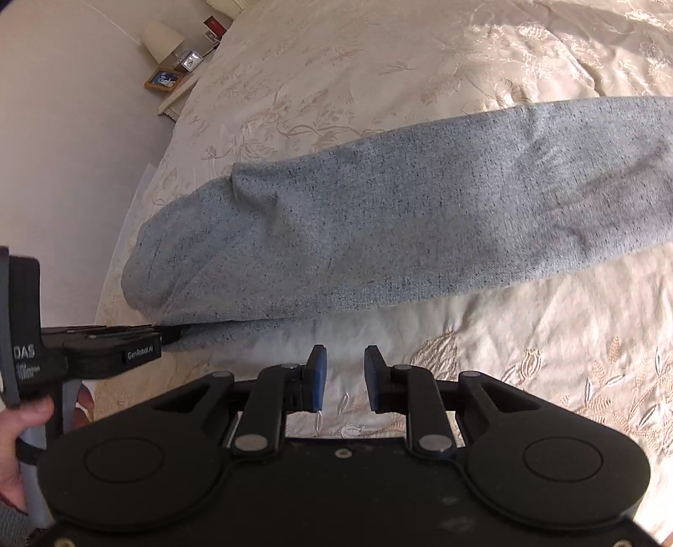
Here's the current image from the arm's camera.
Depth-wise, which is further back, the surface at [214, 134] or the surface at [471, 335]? The surface at [214, 134].
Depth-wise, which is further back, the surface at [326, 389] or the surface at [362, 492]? The surface at [326, 389].
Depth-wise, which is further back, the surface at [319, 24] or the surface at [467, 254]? The surface at [319, 24].
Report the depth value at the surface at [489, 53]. ~0.271 m.
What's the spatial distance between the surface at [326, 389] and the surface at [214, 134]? ~0.496 m.
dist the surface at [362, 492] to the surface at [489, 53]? ~0.411 m.
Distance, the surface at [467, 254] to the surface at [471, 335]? ~0.059 m.
